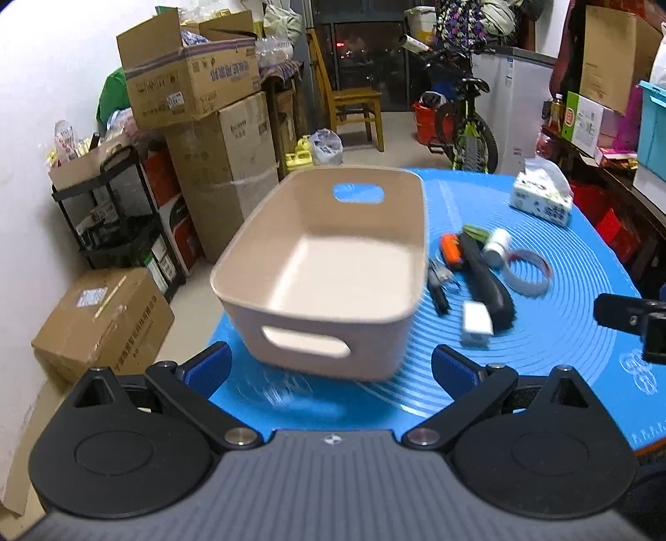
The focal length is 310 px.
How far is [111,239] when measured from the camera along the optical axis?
89.8 centimetres

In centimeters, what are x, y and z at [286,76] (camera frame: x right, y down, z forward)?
(-22.4, -89.4, 121.0)

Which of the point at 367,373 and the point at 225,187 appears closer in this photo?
the point at 367,373

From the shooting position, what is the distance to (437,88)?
6.748 feet

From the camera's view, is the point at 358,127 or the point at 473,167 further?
the point at 358,127

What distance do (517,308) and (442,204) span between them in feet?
0.953

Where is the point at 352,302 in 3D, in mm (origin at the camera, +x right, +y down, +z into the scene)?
(22, 41, 409)

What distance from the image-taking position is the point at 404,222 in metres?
0.480

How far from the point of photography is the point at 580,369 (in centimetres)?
28.0

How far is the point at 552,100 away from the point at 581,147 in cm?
34.8

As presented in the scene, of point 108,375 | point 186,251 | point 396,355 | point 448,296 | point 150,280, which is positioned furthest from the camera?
point 186,251

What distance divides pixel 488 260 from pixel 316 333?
0.315 m

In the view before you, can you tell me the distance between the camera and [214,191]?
102.7 cm

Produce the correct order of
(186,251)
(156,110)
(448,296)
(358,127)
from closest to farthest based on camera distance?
(448,296) → (156,110) → (186,251) → (358,127)

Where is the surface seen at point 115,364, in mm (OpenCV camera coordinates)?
(-632, 267, 699)

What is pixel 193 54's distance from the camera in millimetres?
649

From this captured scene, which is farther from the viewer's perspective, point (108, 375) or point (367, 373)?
point (367, 373)

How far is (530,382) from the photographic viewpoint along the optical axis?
80 mm

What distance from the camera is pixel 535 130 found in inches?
48.90

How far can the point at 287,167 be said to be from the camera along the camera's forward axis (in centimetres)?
149.9

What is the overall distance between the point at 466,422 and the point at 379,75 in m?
3.463

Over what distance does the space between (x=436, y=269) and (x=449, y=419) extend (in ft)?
1.303

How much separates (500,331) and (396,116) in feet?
10.171
